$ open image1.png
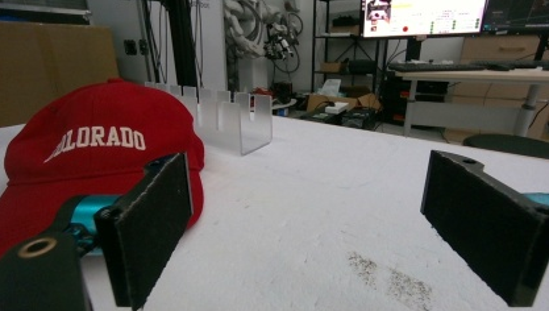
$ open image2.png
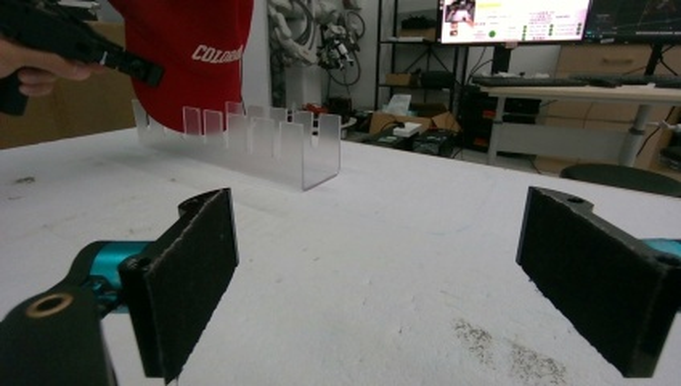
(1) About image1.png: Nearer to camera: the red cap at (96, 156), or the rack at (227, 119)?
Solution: the red cap
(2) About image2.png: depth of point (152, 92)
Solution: 0.418 m
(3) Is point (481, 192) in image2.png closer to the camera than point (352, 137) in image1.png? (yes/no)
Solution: yes
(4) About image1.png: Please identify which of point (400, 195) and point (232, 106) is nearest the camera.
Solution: point (400, 195)
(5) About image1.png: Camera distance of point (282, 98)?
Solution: 3.421 m
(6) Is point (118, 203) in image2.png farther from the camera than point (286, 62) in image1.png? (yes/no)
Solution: no
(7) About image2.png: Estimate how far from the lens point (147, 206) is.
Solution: 0.318 m
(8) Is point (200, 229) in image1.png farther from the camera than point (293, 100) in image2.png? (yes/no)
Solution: no
